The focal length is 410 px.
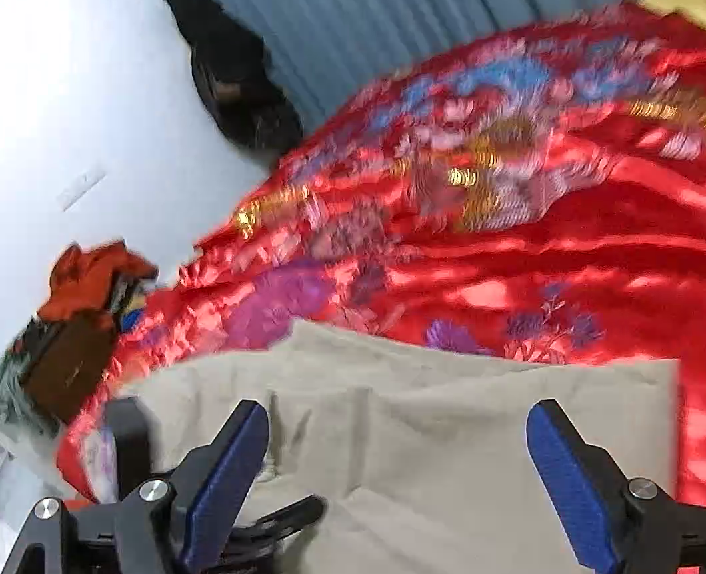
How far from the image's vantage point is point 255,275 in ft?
2.08

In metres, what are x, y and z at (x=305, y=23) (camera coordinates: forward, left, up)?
(2.185, 0.337, 1.661)

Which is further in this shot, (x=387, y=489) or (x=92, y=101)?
(x=92, y=101)

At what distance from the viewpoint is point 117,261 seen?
5.682 ft

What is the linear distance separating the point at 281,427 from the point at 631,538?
0.28m

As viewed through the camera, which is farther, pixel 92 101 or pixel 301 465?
pixel 92 101

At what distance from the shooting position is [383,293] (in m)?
0.42

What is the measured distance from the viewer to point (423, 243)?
450 millimetres

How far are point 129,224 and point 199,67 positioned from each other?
41.38 inches

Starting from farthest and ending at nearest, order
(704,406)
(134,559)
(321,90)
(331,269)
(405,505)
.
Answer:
(321,90)
(331,269)
(405,505)
(704,406)
(134,559)

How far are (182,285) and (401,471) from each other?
683 millimetres

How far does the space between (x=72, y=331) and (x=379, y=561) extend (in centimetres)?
169.0

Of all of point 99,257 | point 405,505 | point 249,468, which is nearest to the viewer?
point 249,468

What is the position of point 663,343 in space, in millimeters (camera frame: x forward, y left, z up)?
(204, -197, -35)

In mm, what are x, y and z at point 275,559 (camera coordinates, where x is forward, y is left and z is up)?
(235, 59, -188)

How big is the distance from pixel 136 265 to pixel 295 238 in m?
1.53

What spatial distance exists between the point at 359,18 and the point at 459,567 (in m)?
2.57

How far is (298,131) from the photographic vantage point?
2.46 metres

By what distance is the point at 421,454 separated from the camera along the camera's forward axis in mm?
232

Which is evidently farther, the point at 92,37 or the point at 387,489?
the point at 92,37

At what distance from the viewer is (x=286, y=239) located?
0.66 meters

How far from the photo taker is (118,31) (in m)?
1.90

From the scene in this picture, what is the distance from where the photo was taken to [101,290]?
160.1 centimetres
